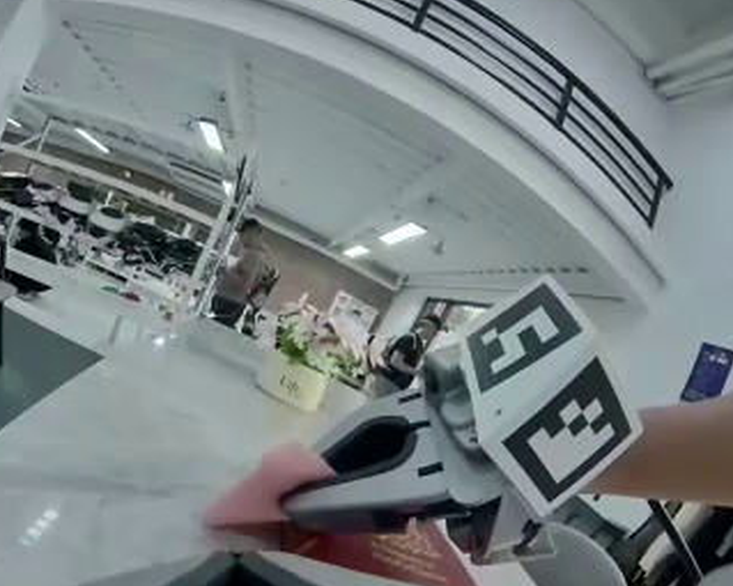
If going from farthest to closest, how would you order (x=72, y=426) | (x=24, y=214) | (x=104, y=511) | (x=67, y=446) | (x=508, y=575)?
(x=24, y=214)
(x=508, y=575)
(x=72, y=426)
(x=67, y=446)
(x=104, y=511)

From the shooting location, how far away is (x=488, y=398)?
0.156m

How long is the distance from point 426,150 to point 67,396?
3442mm

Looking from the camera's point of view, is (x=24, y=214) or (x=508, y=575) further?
(x=24, y=214)

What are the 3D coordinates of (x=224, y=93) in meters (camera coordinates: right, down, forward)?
(-1.286, -2.151, 3.340)

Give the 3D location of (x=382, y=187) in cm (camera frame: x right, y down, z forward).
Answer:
(21.3, -121.3, 425.8)

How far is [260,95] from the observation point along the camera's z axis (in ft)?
10.691

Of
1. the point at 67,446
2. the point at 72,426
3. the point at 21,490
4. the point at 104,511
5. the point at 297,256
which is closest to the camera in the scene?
the point at 21,490

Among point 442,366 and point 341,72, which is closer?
point 442,366

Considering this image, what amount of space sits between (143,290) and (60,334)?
2.564 feet

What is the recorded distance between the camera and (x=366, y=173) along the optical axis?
4.094 m

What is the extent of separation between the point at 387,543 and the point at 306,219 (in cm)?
561.3

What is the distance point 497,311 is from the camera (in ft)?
0.675

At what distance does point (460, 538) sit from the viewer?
19.2 centimetres

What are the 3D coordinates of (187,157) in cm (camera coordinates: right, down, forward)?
(-135.5, -118.5, 260.3)

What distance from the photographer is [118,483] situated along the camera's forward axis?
169 mm

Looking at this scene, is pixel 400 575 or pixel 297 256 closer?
pixel 400 575

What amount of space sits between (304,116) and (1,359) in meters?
3.313

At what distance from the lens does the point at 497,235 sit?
4.171 meters

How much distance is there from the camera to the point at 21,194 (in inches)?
67.82

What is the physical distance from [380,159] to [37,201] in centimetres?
312.5

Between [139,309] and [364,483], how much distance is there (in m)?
2.683

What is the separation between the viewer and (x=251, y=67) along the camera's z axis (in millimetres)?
2852
